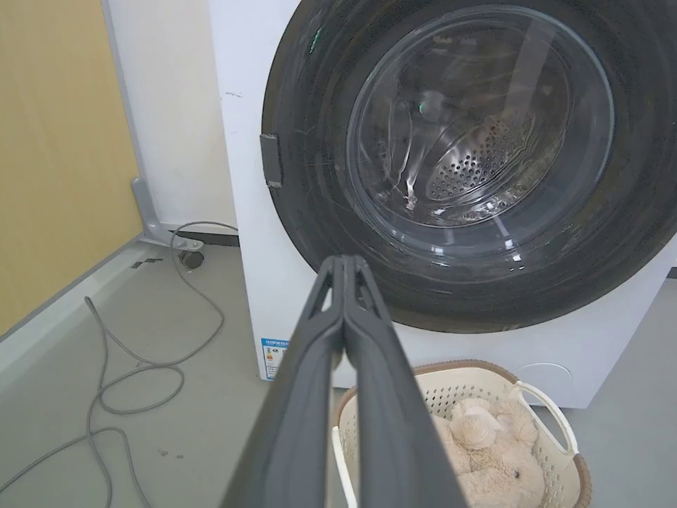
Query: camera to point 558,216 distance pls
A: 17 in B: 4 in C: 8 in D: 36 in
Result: A: 17 in
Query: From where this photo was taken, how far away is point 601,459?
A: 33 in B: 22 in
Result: B: 22 in
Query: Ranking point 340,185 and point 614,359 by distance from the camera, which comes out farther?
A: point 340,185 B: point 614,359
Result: B: point 614,359
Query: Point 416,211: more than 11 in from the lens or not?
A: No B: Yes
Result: B: Yes
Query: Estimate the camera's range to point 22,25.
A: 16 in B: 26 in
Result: B: 26 in
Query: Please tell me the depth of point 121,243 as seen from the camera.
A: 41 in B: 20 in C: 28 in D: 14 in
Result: A: 41 in
